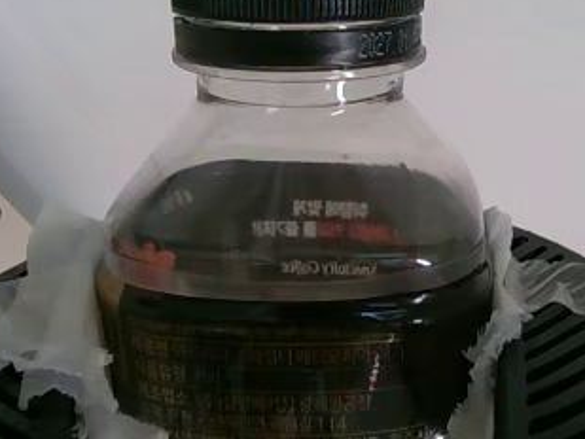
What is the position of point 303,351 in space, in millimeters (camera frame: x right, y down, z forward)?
(2, 16, 91)

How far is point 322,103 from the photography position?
10.1 cm

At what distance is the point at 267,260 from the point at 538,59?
47.3 cm

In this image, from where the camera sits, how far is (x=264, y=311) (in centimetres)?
9.0

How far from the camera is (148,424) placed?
0.100m

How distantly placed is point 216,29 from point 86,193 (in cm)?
61.9

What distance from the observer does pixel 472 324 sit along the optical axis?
0.098 m

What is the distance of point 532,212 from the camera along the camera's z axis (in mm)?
661

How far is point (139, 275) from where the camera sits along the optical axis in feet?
0.323

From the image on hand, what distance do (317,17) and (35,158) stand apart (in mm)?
594

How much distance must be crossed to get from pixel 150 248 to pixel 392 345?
3.4 centimetres

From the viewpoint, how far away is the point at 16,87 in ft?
1.877

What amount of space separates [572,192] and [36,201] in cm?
48.0

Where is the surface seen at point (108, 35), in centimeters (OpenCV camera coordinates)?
(-12.7, -12.9, 52.4)

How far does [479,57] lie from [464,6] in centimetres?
4.8

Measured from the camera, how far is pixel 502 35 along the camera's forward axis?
0.499m

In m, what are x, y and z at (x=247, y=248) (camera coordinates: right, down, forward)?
(-0.006, 0.004, 0.094)

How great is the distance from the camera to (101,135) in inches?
24.33
